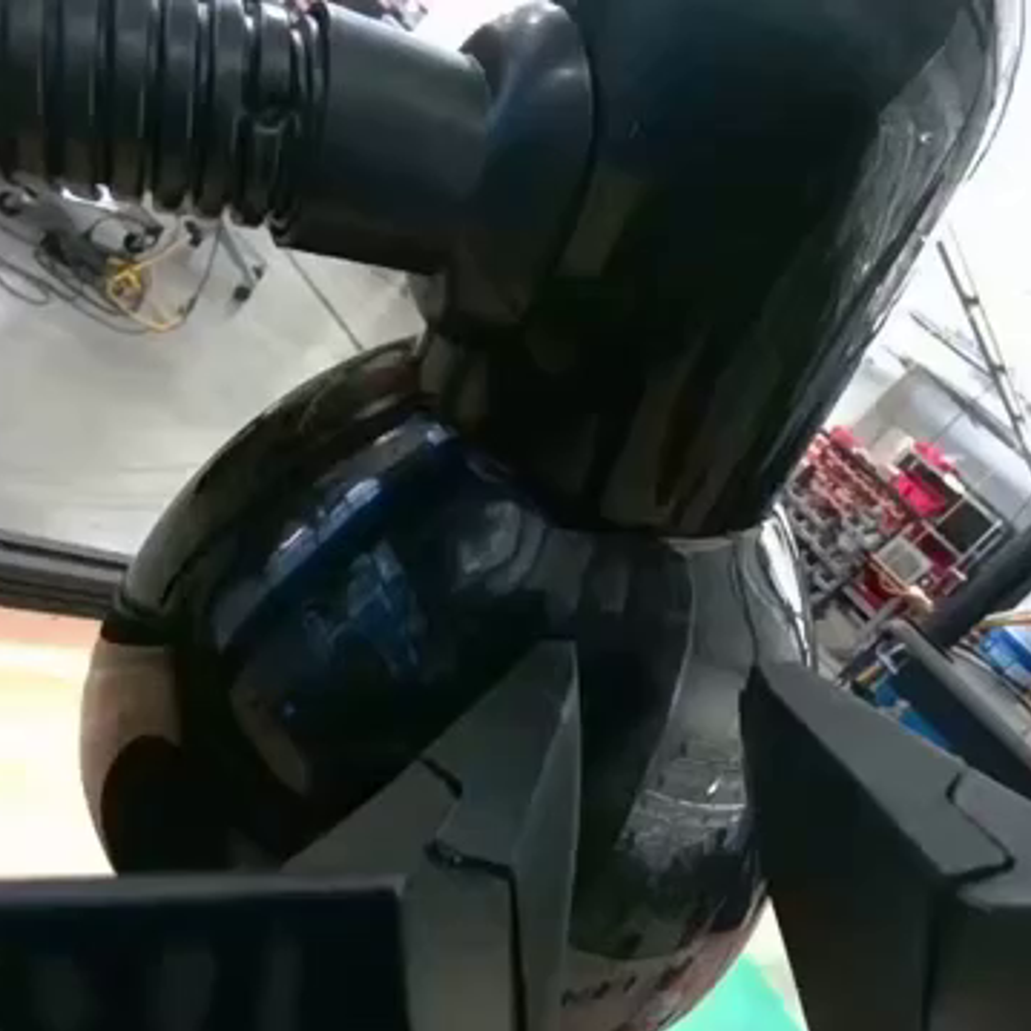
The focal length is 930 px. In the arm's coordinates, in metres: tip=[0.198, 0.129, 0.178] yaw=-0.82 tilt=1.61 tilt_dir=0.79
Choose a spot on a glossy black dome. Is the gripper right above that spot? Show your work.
Glossy black dome: at (435, 633)
Going straight down, the gripper lands at: (649, 710)
Offset right in the image ~ -0.025 m
Offset up in the image ~ 0.001 m
Image right, in the arm's axes = (cos(yaw), sin(yaw)) = (cos(-0.82), sin(-0.82)) = (0.682, -0.731)
Image up, in the arm's axes = (-sin(yaw), cos(yaw)) = (0.731, 0.682)
Move = offset right * image right + offset up * image up = -0.025 * (0.682, -0.731) + 0.001 * (0.731, 0.682) = (-0.016, 0.019) m
Goal = tip + move = (0.198, 0.129) + (-0.016, 0.019) = (0.182, 0.148) m
Distance to move = sqrt((-0.016)**2 + 0.019**2) = 0.025 m
Lined up (within 0.02 m)? 0.025 >= 0.02, so no
